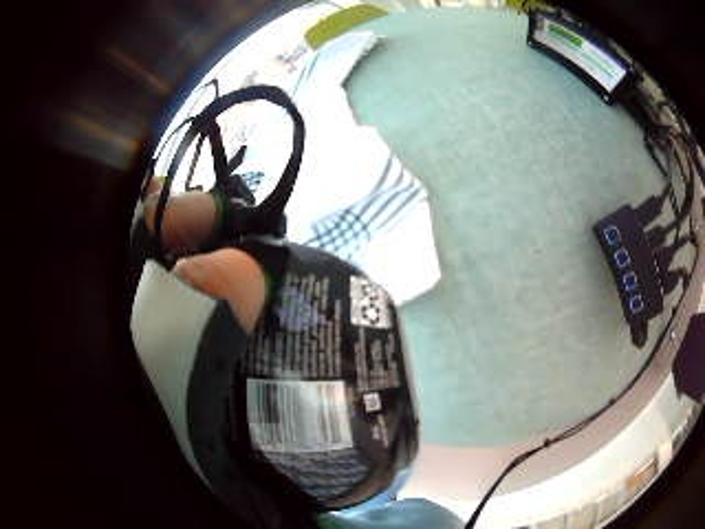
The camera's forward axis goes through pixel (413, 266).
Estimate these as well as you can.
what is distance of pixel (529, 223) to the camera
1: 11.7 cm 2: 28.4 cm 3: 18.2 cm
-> 1
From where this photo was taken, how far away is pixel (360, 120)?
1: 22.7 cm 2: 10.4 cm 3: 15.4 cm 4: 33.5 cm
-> 3
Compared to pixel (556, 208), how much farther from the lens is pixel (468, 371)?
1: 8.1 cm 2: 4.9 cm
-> 2
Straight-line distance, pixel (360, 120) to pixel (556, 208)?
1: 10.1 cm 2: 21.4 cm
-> 2
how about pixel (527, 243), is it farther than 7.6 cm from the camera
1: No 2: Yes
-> 2
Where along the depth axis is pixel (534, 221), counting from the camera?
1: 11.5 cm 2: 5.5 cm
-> 1
